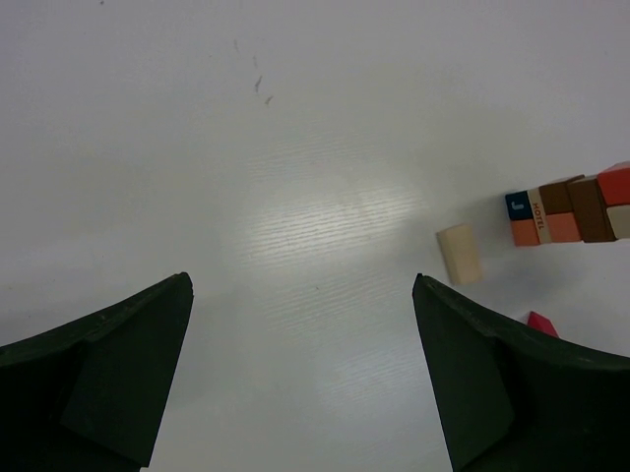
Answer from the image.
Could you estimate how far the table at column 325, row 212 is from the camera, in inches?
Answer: 14.4 in.
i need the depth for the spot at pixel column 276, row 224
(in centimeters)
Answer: 35.0 cm.
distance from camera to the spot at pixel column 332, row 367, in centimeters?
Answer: 35.7 cm.
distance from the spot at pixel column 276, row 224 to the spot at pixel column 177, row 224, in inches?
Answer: 3.3 in.
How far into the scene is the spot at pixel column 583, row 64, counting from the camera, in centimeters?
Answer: 49.2 cm.
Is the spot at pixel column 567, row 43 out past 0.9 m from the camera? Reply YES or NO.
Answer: NO.
